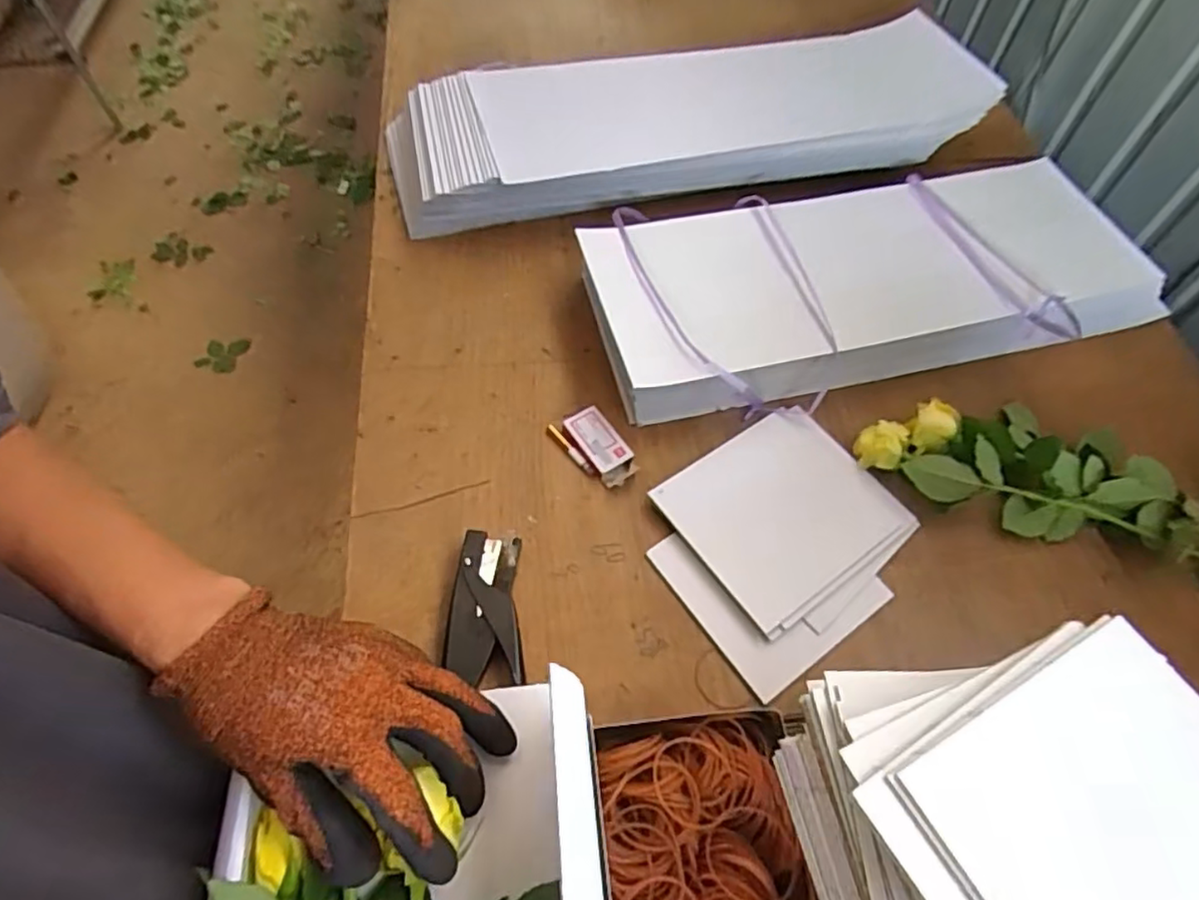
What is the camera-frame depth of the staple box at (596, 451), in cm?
61.6
